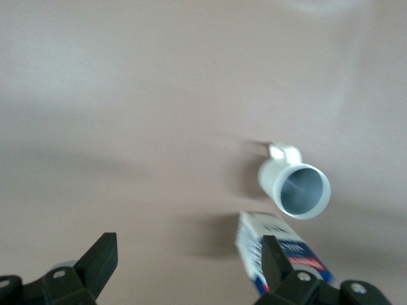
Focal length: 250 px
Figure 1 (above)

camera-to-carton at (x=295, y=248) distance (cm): 34.8
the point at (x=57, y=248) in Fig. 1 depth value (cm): 45.6
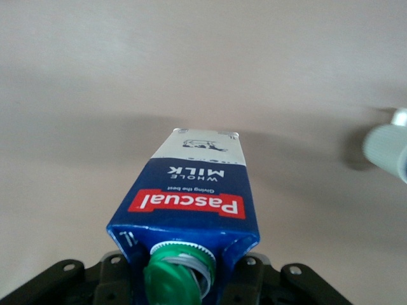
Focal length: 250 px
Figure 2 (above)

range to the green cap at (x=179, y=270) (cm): 10.6
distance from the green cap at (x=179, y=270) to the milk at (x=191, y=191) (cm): 4.3
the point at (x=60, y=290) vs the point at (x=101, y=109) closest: point at (x=60, y=290)
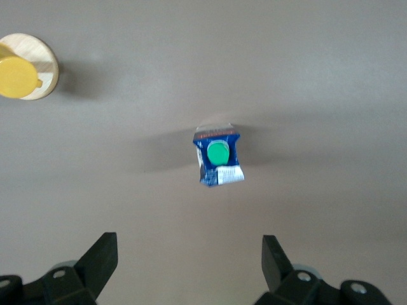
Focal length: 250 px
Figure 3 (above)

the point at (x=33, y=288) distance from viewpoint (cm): 10.3
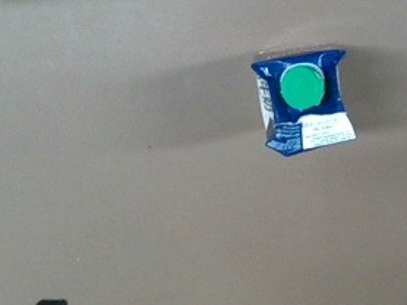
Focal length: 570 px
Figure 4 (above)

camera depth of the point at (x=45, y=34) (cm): 62.0
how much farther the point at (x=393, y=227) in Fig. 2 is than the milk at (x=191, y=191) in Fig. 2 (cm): 35.3
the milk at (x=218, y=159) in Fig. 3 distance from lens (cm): 35.0
